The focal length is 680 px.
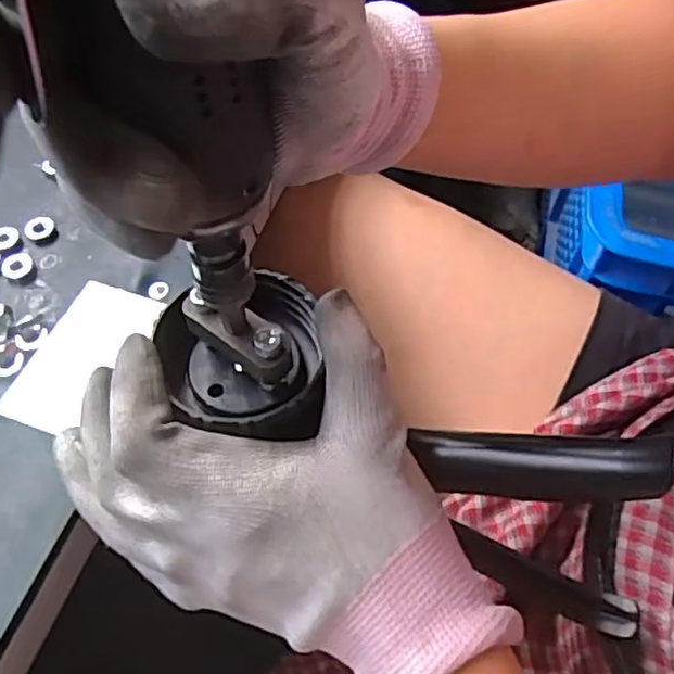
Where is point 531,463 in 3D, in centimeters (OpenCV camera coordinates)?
(6.4, 3.9, 23.9)

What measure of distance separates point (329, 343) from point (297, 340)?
0.036m

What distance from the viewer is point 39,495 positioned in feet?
0.926

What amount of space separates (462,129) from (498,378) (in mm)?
223

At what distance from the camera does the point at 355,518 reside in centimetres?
23.2

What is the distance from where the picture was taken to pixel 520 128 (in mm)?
253

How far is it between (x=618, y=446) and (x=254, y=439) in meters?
0.116

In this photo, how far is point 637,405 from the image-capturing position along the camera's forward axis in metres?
0.382

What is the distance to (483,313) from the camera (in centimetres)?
43.6

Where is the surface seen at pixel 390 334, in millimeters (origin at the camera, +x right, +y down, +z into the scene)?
(33, -5, 438)

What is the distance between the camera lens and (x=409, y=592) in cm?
23.1

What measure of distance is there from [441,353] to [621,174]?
160 mm

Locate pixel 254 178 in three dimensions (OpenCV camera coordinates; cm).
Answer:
(-2.1, -4.1, 16.9)

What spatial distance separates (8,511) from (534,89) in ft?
0.861

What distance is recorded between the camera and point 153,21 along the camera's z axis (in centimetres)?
10.7

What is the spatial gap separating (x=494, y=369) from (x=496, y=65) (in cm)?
23.2

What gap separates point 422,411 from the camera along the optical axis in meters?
0.433

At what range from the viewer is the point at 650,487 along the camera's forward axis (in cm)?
21.6
